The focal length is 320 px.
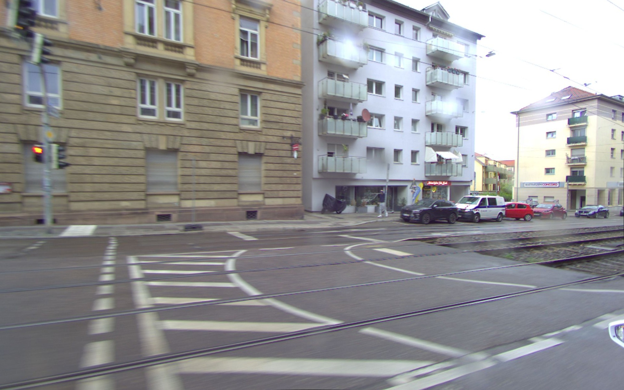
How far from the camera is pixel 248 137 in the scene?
58.0ft

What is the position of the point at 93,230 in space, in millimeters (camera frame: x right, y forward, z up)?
(-8608, 12476, -1254)

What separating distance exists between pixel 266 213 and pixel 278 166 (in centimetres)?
269

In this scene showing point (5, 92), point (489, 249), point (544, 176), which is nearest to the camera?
point (489, 249)

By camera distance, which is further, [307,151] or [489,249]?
[307,151]

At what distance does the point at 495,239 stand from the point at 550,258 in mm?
4212

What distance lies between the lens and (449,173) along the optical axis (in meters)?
31.8

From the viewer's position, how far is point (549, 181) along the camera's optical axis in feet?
166

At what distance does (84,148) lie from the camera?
553 inches

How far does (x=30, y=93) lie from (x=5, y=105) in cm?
100

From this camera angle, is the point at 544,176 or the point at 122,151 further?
the point at 544,176

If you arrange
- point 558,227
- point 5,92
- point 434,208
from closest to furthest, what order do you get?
point 5,92 → point 558,227 → point 434,208

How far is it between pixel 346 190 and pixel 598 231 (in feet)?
52.0

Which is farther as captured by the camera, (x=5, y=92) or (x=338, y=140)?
(x=338, y=140)

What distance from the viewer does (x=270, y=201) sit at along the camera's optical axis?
60.8ft

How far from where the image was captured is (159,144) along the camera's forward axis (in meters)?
15.5

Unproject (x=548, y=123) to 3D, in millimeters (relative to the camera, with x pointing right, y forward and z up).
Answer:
(36861, 50485, 11117)

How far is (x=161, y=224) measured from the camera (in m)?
14.5

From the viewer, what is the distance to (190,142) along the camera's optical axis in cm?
1619

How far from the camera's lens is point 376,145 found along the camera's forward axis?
27.6 metres

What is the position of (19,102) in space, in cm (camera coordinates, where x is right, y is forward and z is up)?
(-1200, 1302, 369)

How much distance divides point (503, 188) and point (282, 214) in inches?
2552

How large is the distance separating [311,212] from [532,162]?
47175mm
